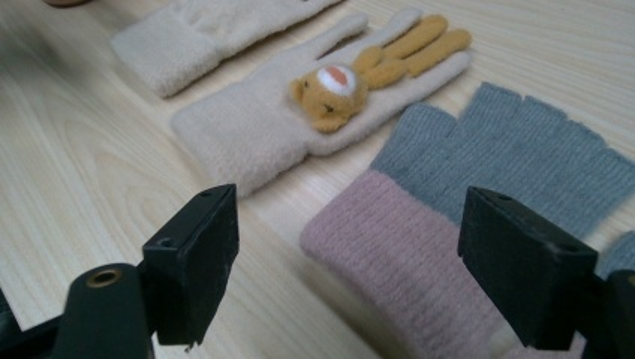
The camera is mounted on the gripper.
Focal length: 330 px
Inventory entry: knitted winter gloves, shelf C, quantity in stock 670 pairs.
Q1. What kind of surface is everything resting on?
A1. Everything is resting on a pale surface with a wood-grain look.

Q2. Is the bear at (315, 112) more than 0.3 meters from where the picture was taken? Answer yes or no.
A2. no

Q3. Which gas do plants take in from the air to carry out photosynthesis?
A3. Carbon dioxide

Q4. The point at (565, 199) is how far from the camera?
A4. 0.152 meters

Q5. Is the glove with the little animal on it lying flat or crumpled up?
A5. It is lying flat with its fingers stretched out.

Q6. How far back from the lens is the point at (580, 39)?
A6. 0.231 meters

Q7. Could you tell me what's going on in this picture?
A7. Some knitted gloves are laid out, including cream ones, one of which has a yellowish-brown bear decoration, and grey ones with a dusty pink lower part. Two black gripper fingers reach in from the bottom of the view.

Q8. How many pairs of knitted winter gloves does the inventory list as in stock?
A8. 670 pairs

